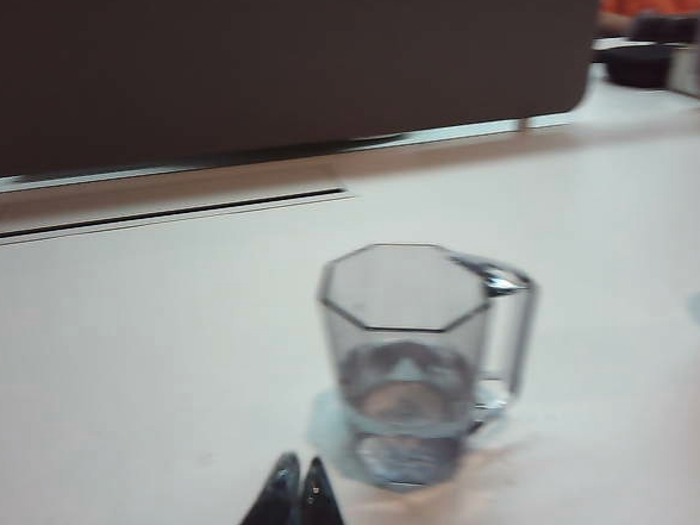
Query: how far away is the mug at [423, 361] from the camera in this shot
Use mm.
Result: approximately 227 millimetres
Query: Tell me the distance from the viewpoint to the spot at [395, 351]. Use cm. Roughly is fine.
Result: approximately 22 centimetres
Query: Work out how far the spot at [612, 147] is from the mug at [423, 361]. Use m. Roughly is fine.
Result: approximately 0.63 metres
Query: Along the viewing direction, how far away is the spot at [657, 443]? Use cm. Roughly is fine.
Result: approximately 29 centimetres
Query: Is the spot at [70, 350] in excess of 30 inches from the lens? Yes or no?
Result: no
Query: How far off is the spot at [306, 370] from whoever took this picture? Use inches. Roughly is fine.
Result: approximately 14 inches
